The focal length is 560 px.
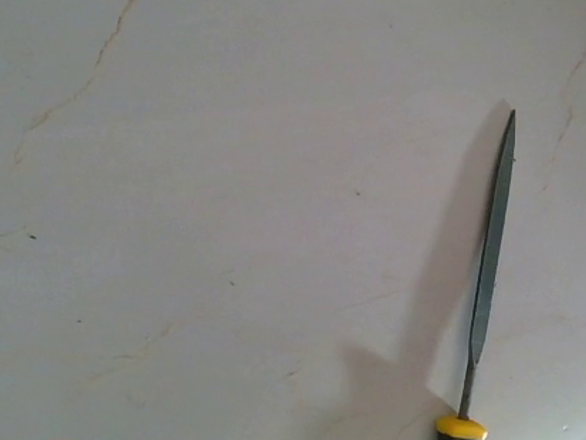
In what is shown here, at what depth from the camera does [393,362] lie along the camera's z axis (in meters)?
0.188

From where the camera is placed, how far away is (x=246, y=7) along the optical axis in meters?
0.185

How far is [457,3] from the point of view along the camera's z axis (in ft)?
0.655

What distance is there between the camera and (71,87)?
0.174 meters

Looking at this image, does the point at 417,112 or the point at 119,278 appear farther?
the point at 417,112

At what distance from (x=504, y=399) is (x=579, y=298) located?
50mm

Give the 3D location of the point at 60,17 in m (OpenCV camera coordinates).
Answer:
(-0.067, -0.058, 0.175)

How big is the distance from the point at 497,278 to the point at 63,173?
148 millimetres

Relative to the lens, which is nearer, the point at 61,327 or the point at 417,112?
the point at 61,327

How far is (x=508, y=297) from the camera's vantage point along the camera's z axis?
19.8 cm

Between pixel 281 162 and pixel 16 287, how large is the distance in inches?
3.40

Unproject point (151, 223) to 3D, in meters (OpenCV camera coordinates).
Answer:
(-0.043, 0.001, 0.176)

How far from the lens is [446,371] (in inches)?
7.54

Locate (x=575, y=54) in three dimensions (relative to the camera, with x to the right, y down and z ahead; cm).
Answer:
(10.9, -6.4, 20.8)

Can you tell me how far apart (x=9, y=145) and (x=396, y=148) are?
0.118 m

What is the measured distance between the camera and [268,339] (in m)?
0.181

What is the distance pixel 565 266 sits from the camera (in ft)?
0.665

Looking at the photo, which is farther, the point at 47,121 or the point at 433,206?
the point at 433,206

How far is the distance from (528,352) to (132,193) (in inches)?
5.88

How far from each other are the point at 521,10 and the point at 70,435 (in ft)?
0.689

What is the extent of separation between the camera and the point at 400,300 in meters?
0.190
